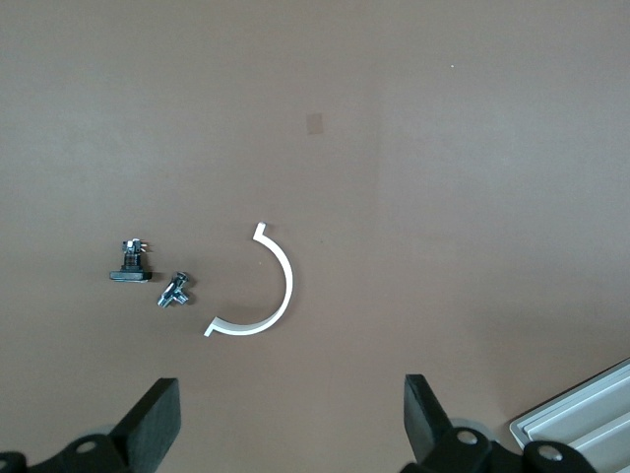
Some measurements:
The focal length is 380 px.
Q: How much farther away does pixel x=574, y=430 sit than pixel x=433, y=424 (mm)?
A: By about 456 mm.
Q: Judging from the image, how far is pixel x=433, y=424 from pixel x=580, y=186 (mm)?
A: Somewhere around 595 mm.
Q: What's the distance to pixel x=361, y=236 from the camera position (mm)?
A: Looks like 582 mm.
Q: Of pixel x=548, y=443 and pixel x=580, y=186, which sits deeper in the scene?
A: The more distant is pixel x=580, y=186.
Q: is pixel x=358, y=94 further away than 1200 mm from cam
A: No.
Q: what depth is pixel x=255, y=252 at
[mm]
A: 587 mm from the camera.
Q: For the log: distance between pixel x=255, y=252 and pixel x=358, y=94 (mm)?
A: ~282 mm
